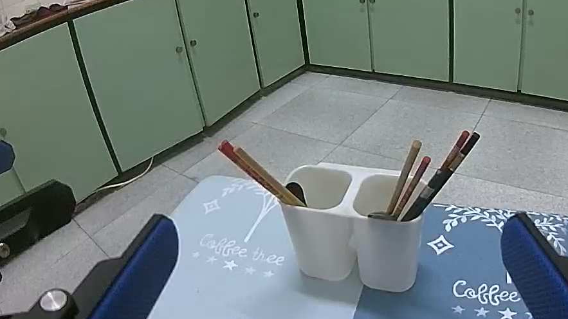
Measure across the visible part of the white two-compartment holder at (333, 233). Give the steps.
Real size ~ 14.2 cm
Opposite edges: (284, 218), (421, 235)
Size in the image = sqrt((421 - 284)**2 + (235 - 218)**2) = 138 px
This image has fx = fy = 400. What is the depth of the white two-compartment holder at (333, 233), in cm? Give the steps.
Depth = focal length * real size / size in the image = 400 * 14.2 / 138 = 41.2 cm
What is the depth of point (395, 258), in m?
0.385
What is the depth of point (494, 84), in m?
1.895
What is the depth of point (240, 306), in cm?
40.9
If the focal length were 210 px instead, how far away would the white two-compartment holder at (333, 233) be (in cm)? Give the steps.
Depth = focal length * real size / size in the image = 210 * 14.2 / 138 = 21.6 cm
